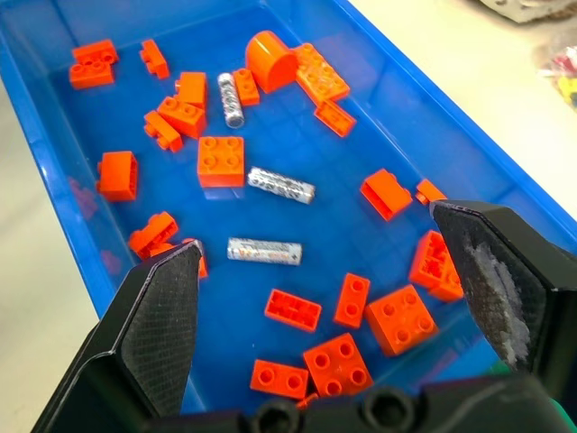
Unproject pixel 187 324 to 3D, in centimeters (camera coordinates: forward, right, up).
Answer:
(8.9, -2.4, -2.7)

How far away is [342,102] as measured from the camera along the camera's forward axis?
0.916 feet

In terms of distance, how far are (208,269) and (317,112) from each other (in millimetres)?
143

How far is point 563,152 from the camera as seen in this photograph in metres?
0.305

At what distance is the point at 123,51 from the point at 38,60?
5.9cm

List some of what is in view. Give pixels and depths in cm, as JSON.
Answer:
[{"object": "batteries", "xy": [280, 183], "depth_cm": 22.9}]

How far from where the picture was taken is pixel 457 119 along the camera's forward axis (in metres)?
0.213

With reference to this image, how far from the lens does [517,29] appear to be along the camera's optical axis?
1.222 ft

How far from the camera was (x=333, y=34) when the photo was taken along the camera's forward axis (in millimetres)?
268

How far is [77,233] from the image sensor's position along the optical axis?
0.529 ft

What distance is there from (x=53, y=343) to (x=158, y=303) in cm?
15.4

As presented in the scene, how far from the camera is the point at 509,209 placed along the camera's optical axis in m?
0.076

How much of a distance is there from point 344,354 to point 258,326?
0.161ft

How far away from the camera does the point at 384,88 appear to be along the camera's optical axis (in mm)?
249

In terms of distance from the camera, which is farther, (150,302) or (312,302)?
(312,302)

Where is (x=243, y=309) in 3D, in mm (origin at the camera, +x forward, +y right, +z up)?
(199, -23, -52)

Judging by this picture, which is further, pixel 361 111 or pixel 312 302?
pixel 361 111

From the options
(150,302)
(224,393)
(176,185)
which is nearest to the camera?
(150,302)
